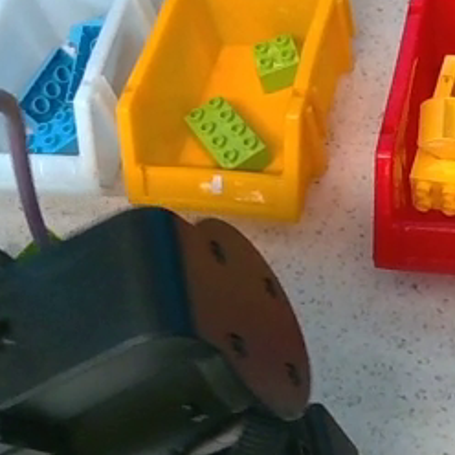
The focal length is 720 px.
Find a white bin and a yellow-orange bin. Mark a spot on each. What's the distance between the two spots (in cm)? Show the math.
White bin: at (17, 33), depth ~ 56.4 cm
Yellow-orange bin: at (200, 33), depth ~ 52.5 cm
Difference across the image ~ 14.6 cm
Depth difference = 56.4 - 52.5 = 3.9 cm
Straight-line distance = sqrt(difference across the image**2 + depth difference**2) = sqrt(14.6**2 + 3.9**2) = 15.1 cm
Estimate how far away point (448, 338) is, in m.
0.40
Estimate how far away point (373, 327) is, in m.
0.42
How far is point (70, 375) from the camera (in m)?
0.16
